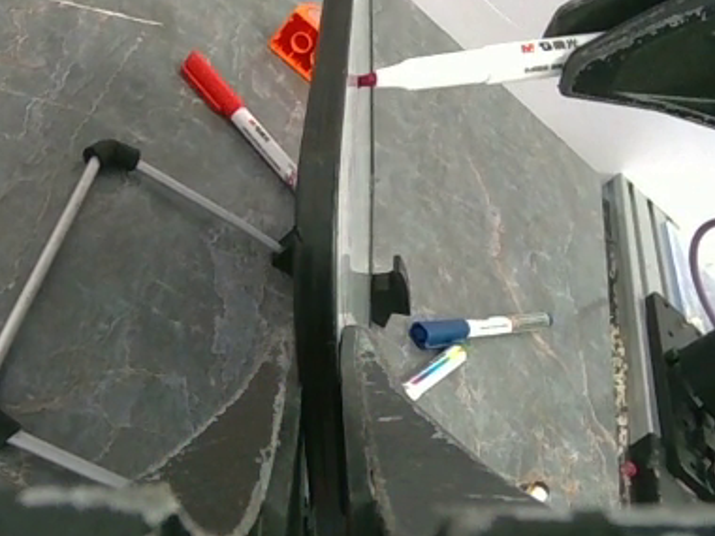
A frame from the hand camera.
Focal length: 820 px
The surface at (456, 403) lies at a distance from the surface at (110, 98) of about 9 in.
The distance between the lens and the surface at (456, 403) is 17 in.
Comparing the surface at (72, 104) with the surface at (503, 326), the object at greater depth is the surface at (503, 326).
The image puts the surface at (138, 119) at a depth of 15 in.
The vector from the surface at (503, 326) to the surface at (17, 104) has a length of 12 in.
The camera depth at the surface at (110, 98) is 15 in.
